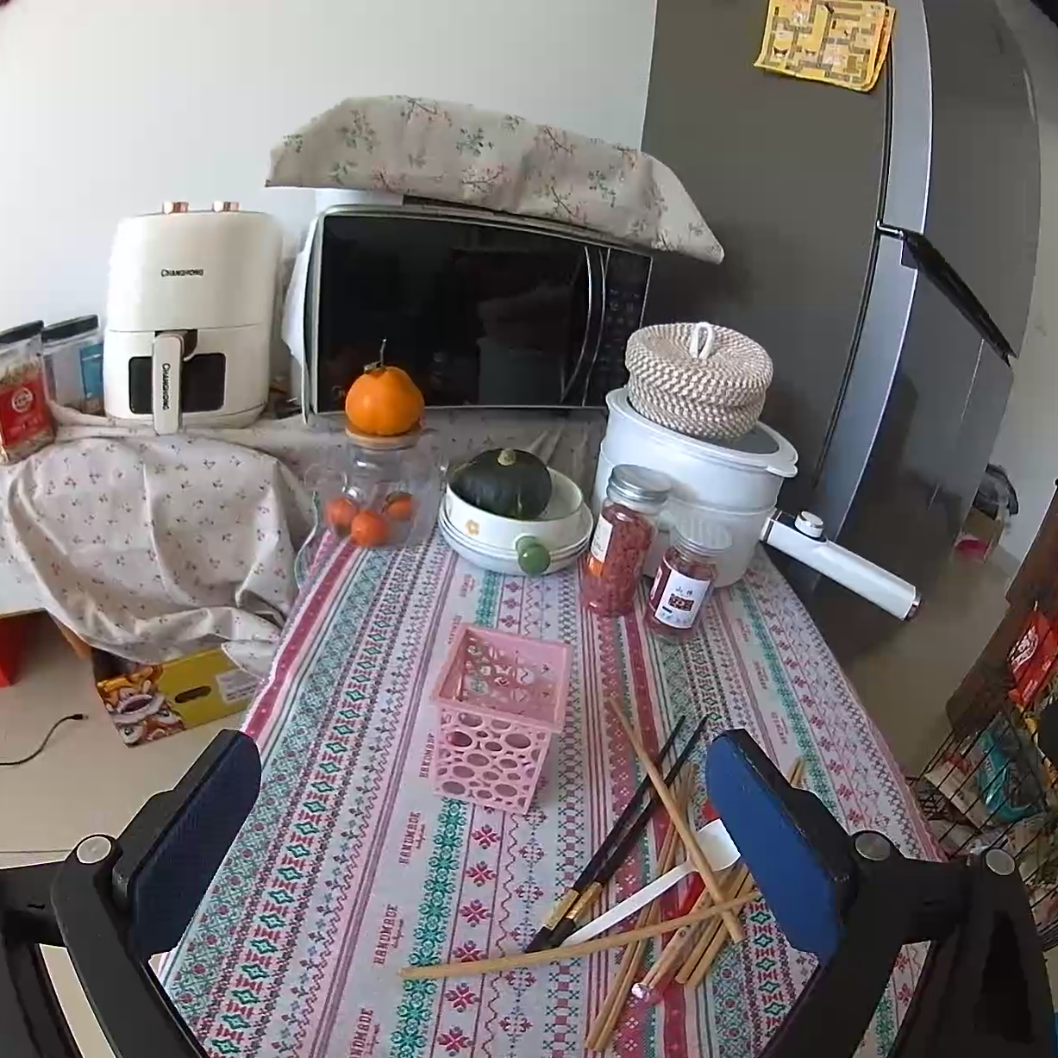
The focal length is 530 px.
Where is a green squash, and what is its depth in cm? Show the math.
Position in the image: (510, 484)
Opposite edges: (458, 469), (551, 493)
Size in pixels = √((551 - 458)² + (493 - 469)²) = 96 px
Real size ≈ 10.5 cm
Distance = focal length × real size / size in pixels = 530 × 10.5 / 96 = 58.0 cm
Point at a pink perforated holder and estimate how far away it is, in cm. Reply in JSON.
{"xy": [501, 686], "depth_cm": 37.5}
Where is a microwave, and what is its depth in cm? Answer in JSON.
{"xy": [496, 309], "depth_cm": 61.1}
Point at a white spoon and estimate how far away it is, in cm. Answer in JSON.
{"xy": [716, 846], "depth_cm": 32.4}
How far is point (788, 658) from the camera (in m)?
0.521
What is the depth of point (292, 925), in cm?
25.2
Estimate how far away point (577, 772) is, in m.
0.382
